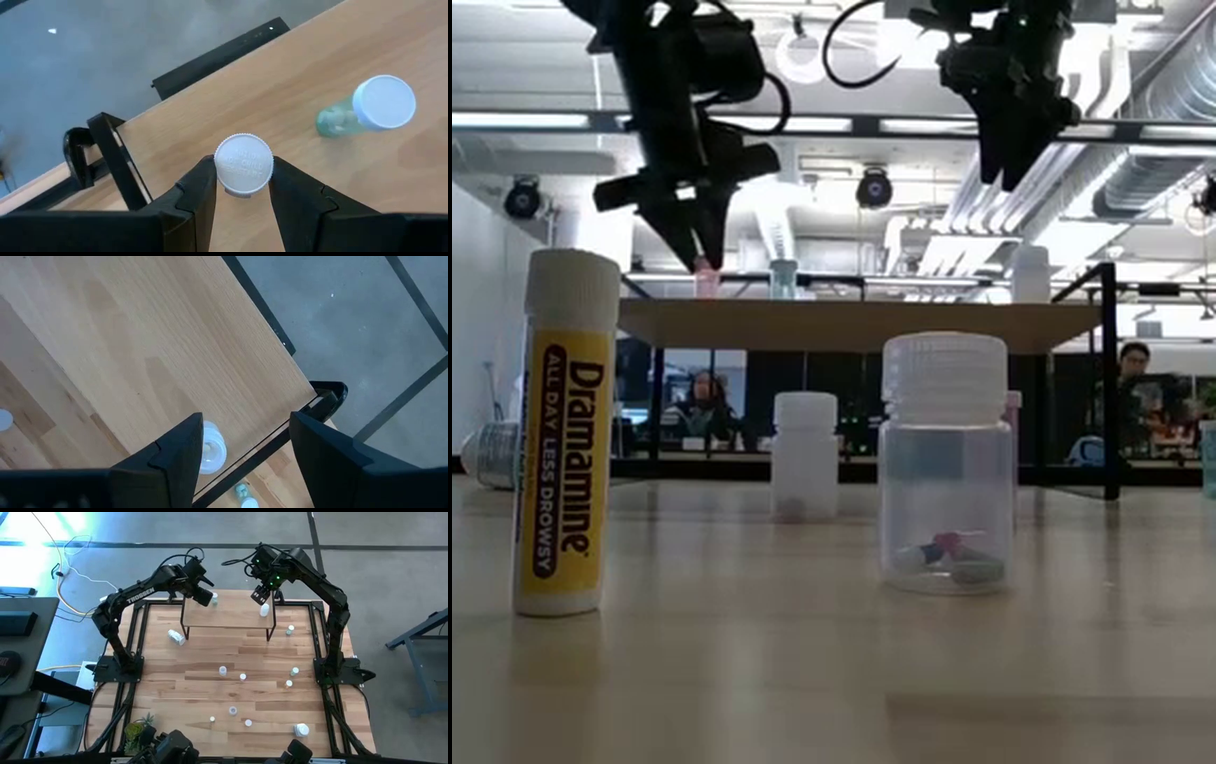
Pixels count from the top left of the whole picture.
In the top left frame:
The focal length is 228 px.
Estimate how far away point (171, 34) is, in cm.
120.7
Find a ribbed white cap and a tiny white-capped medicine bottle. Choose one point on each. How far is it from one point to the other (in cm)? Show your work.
Ribbed white cap: at (231, 184), depth: about 9.8 cm
Tiny white-capped medicine bottle: at (242, 164), depth: about 9.9 cm
Gap across the image: about 1.0 cm
Depth gap = 9.9 - 9.8 = 0.1 cm
Total distance = sqrt(gap across the image^2 + depth gap^2) = sqrt(1.0^2 + 0.1^2) = 1.0 cm
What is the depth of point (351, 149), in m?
0.163
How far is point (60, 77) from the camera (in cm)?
119.1
